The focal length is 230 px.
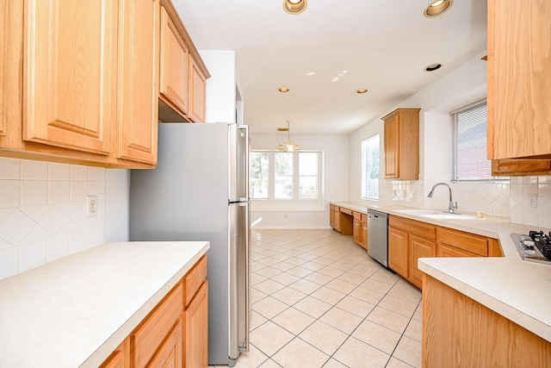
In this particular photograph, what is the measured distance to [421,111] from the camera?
3301 mm

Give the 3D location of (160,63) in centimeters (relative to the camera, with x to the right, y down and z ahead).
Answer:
(-68, -71, 136)

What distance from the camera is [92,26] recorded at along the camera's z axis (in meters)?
0.84

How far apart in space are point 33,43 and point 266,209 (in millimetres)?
5787

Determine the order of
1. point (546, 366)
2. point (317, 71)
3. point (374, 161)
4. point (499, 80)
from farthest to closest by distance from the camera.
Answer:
point (374, 161), point (317, 71), point (499, 80), point (546, 366)

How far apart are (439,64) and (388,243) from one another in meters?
2.26

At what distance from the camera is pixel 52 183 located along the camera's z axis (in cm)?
104

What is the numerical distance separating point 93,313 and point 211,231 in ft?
2.91

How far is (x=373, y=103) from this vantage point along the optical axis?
391cm

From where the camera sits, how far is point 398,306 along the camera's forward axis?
2311 millimetres

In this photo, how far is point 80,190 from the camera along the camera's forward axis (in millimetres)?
1198

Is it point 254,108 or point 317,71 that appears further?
point 254,108

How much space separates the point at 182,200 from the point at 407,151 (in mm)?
3191

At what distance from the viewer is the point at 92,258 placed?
109cm

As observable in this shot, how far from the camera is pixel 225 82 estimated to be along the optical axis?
232cm

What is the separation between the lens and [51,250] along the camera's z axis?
1032 millimetres

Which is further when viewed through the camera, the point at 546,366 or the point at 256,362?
the point at 256,362

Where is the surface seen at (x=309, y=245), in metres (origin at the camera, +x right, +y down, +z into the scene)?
(0.69, 1.24, 4.66)

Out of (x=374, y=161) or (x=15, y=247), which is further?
(x=374, y=161)

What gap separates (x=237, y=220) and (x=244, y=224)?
97 mm

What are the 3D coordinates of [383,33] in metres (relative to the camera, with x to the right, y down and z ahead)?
(0.97, -1.35, 2.05)

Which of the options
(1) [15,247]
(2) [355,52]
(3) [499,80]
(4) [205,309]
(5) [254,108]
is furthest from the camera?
(5) [254,108]

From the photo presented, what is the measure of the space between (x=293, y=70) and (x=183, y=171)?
194cm
